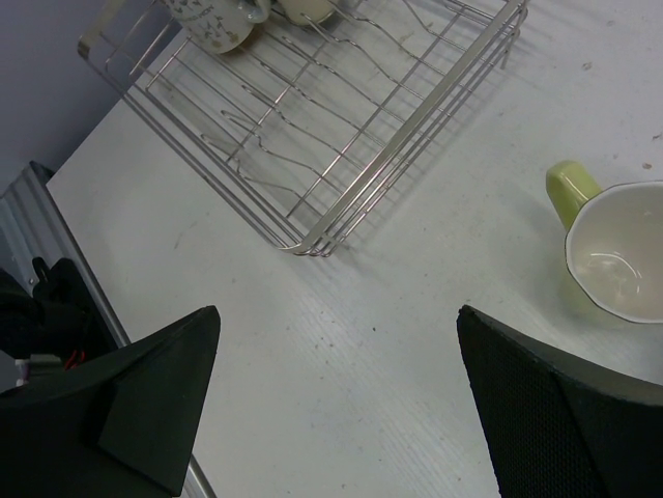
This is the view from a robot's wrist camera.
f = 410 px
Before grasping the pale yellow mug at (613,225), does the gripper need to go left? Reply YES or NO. NO
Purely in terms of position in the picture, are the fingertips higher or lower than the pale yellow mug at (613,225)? lower
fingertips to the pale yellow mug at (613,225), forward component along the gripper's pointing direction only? 10.2 cm
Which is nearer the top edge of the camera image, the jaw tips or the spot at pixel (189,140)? the spot at pixel (189,140)
